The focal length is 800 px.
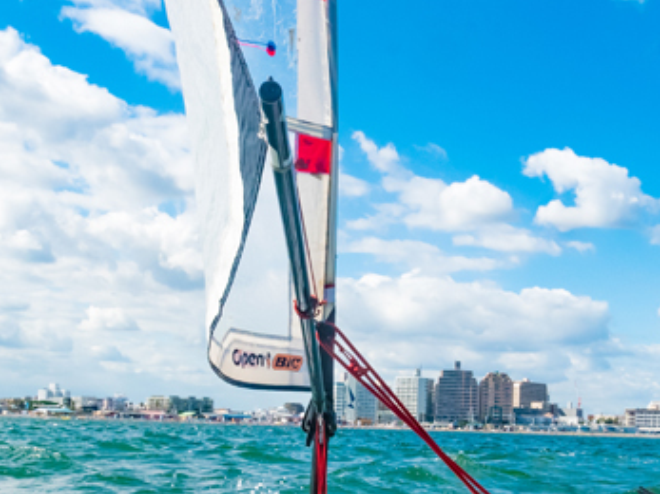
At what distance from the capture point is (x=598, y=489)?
14215mm

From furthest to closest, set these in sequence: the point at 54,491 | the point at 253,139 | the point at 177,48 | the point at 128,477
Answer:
the point at 128,477 → the point at 54,491 → the point at 177,48 → the point at 253,139

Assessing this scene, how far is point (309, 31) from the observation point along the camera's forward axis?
200 inches

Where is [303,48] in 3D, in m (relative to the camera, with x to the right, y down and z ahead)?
(-0.13, -1.19, 5.08)

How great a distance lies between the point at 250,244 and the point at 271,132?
2.93 ft

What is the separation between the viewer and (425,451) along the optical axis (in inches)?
1000

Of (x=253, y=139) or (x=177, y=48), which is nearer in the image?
(x=253, y=139)

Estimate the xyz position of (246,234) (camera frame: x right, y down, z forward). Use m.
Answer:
(-0.45, -0.06, 4.64)

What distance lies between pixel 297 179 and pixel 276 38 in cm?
84

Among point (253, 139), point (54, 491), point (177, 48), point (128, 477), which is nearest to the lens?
point (253, 139)

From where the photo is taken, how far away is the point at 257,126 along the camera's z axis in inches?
176

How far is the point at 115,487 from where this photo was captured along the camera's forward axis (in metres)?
12.0

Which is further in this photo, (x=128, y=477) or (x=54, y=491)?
(x=128, y=477)

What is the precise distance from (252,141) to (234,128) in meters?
0.12

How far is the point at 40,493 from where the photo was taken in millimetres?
11017

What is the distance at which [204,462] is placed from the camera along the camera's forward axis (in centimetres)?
1732

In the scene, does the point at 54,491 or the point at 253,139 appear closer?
the point at 253,139

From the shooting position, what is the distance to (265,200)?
188 inches

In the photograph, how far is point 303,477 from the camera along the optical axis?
14.3 meters

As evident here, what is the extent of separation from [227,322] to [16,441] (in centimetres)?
2257

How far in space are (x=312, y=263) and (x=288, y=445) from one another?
24350 mm

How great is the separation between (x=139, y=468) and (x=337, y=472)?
12.2ft

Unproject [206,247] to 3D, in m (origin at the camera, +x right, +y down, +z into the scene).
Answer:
(-0.71, 0.02, 4.99)
